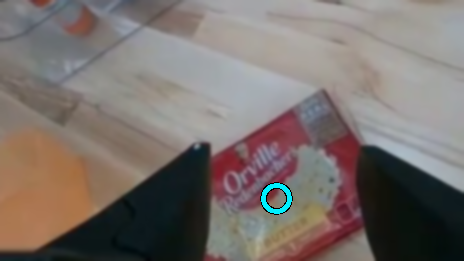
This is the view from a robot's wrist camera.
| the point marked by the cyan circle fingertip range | 9.4 inches |
